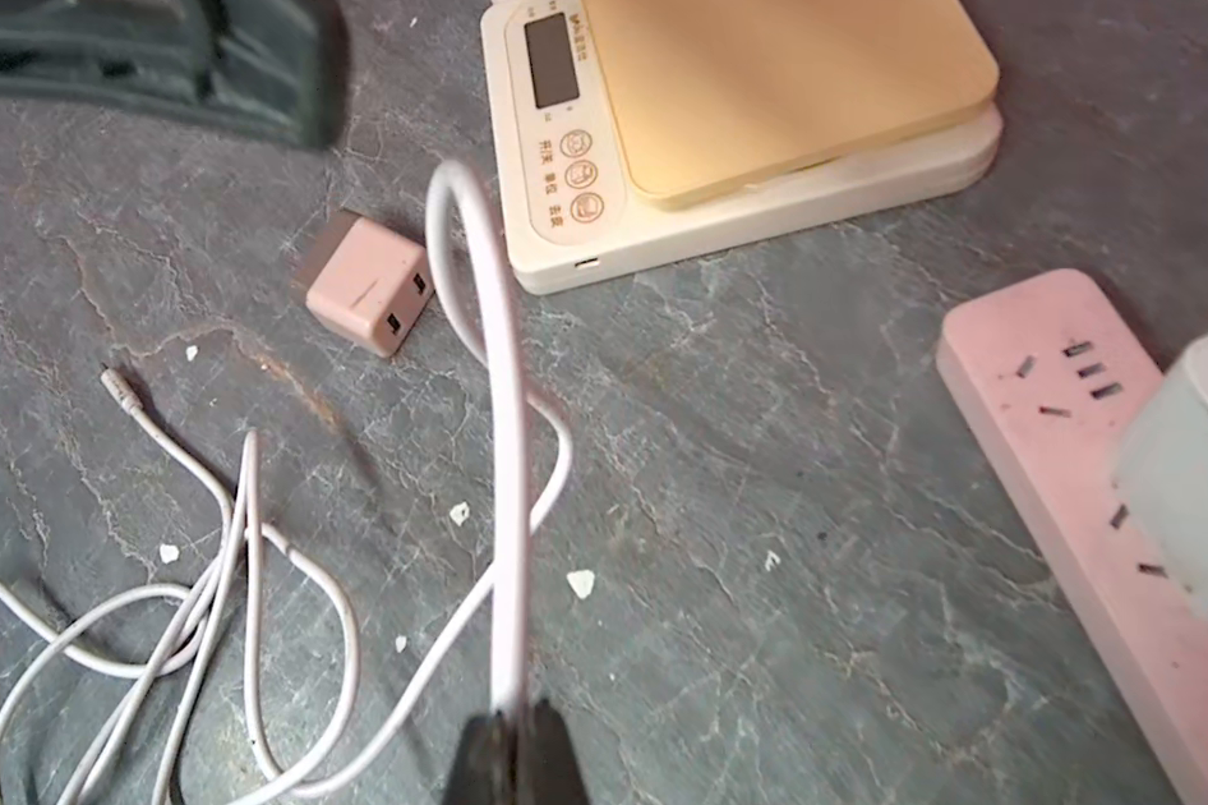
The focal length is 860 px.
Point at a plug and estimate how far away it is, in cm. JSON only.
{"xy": [367, 270], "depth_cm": 32.8}
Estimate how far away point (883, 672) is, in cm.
24.3
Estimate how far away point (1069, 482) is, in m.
0.23
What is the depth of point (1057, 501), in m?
0.23
